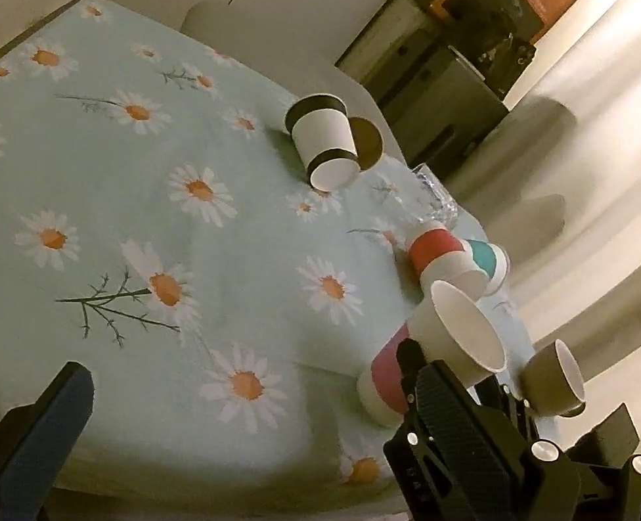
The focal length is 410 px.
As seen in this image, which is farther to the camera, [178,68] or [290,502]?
[178,68]

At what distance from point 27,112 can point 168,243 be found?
0.152 meters

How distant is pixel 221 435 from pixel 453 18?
1.437m

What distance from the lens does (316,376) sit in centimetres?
26.9

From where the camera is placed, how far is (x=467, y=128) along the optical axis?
126.0cm

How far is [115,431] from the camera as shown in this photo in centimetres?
16.2

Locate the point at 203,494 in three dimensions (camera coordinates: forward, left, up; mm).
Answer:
(186, 58, -127)

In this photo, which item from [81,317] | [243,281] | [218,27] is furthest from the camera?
[218,27]

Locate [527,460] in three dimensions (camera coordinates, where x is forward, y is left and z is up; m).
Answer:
(0.070, -0.045, -0.041)

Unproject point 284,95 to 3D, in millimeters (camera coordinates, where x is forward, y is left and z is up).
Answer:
(536, 45, 231)

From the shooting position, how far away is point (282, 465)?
0.211 metres

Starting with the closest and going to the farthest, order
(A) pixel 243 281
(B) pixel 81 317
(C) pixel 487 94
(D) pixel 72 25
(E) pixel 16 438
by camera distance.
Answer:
(E) pixel 16 438 → (B) pixel 81 317 → (A) pixel 243 281 → (D) pixel 72 25 → (C) pixel 487 94

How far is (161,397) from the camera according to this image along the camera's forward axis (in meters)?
0.189

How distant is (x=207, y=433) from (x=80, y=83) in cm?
29.8

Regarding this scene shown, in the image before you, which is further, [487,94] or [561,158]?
[487,94]

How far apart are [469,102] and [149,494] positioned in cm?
133.0

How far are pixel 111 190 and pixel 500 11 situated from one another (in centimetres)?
140.4

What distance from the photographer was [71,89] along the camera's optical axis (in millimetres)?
271

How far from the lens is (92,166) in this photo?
243 mm

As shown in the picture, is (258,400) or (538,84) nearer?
(258,400)

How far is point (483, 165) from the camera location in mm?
1248

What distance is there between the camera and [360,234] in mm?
428

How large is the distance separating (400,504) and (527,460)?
30.6cm
